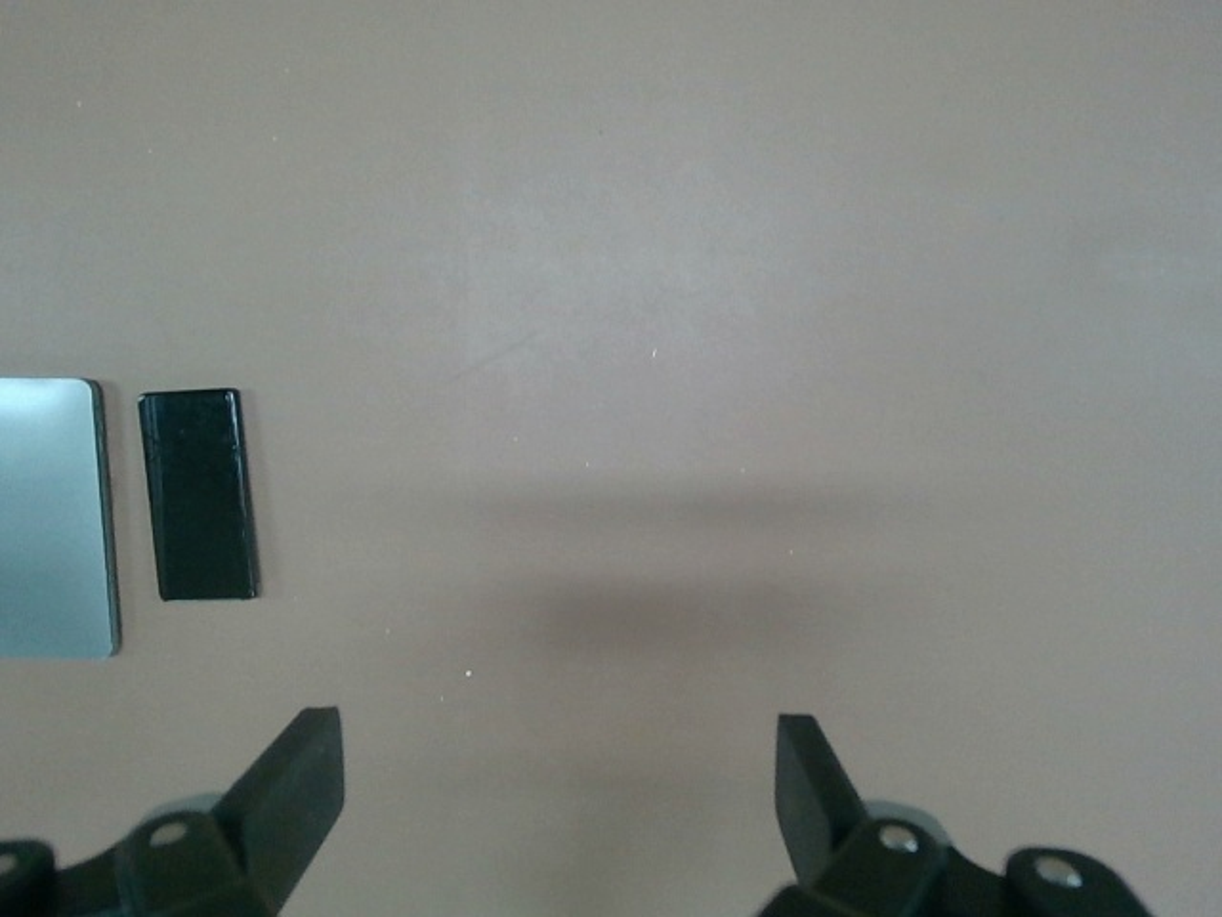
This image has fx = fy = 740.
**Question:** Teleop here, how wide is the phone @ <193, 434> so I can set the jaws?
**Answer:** 77 millimeters

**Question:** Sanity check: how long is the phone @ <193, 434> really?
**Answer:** 155 millimeters

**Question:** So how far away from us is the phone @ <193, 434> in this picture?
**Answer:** 536 millimeters

